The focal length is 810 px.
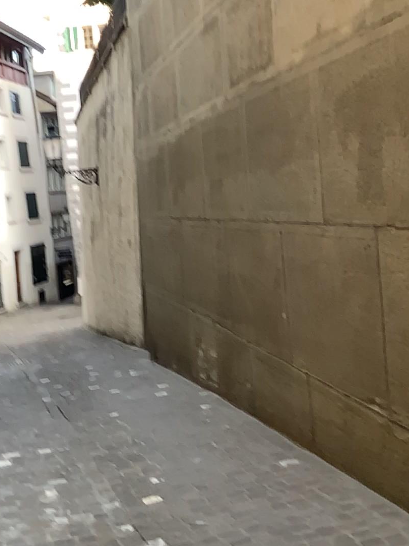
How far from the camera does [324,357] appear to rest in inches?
183

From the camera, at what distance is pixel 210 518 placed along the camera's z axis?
13.2ft

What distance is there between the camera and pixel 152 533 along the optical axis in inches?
154

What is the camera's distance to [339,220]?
4225 mm

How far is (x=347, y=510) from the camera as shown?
391 centimetres

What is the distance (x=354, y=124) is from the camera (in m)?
3.92

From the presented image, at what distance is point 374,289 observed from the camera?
3916mm
